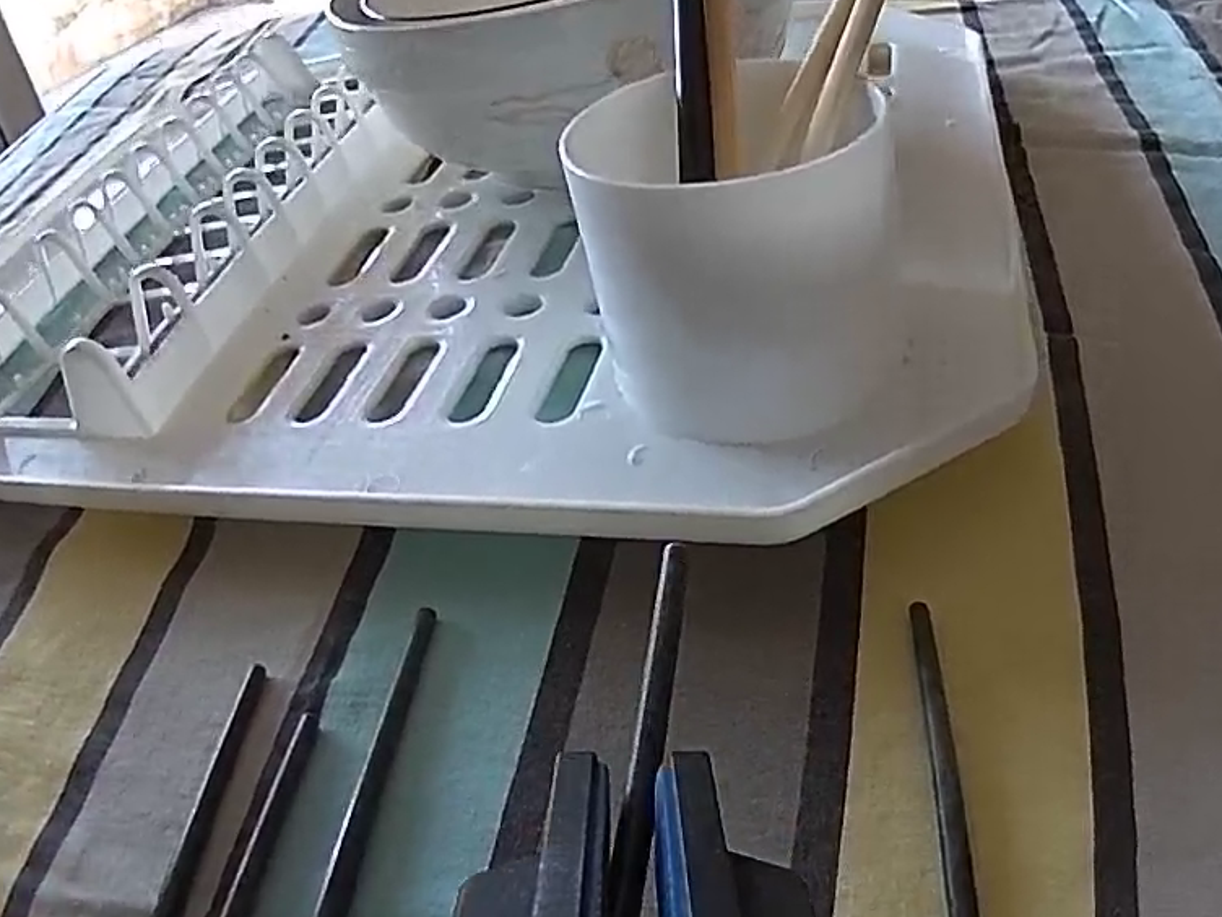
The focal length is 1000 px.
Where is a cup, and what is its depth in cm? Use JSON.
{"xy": [749, 296], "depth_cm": 18.3}
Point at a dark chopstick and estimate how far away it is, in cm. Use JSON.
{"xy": [351, 839], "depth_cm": 17.3}
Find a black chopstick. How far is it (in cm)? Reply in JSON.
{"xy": [694, 114], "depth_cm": 20.8}
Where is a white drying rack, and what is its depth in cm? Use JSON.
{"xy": [262, 311], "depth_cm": 29.3}
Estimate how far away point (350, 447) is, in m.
0.235
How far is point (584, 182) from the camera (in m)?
0.181
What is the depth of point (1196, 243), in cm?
25.5
